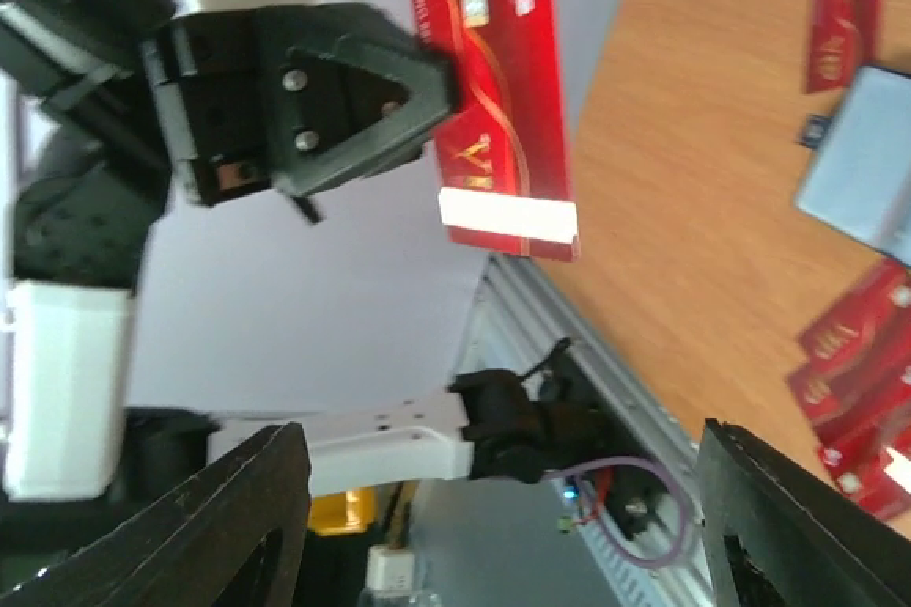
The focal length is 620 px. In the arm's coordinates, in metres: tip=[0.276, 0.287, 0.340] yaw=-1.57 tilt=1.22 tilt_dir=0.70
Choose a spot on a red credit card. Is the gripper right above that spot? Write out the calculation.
Red credit card: at (483, 13)
Going straight down, the gripper lands: right of the image
Offset right in the image ≈ -0.036 m
Offset up in the image ≈ 0.117 m
Image right, in the arm's axes = (cos(yaw), sin(yaw)) = (cos(-1.57), sin(-1.57)) = (0.001, -1.000)
Image up, in the arm's axes = (-sin(yaw), cos(yaw)) = (1.000, 0.001)
Move = offset right · image right + offset up · image up = -0.036 · (0.001, -1.000) + 0.117 · (1.000, 0.001) = (0.117, 0.036) m
New position = tip + move = (0.276, 0.287) + (0.117, 0.036) = (0.393, 0.323) m
Length of the move = √(0.117² + 0.036²) = 0.122 m
Lined up (within 0.02 m)? 0.122 ≥ 0.02, so no
